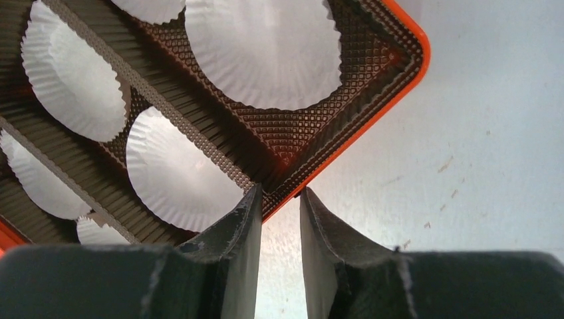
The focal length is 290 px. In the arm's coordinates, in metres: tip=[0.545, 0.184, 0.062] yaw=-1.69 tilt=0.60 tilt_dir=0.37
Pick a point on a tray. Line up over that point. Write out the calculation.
Tray: pixel (271, 146)
Going straight down, the gripper lands at: (281, 192)
Error right in the picture ≈ -0.017 m
Error up in the picture ≈ 0.013 m
Picture right, in the arm's axes = (cos(yaw), sin(yaw)) = (cos(-1.69), sin(-1.69)) = (-0.119, -0.993)
Picture up, in the arm's axes = (-sin(yaw), cos(yaw)) = (0.993, -0.119)
Move = error right · picture right + error up · picture up = -0.017 · (-0.119, -0.993) + 0.013 · (0.993, -0.119) = (0.015, 0.015) m
Goal = tip + move = (0.545, 0.184) + (0.015, 0.015) = (0.560, 0.199) m
Distance to move = √(0.015² + 0.015²) = 0.021 m
Lined up to begin with (within 0.02 m)? 0.021 ≥ 0.02, so no
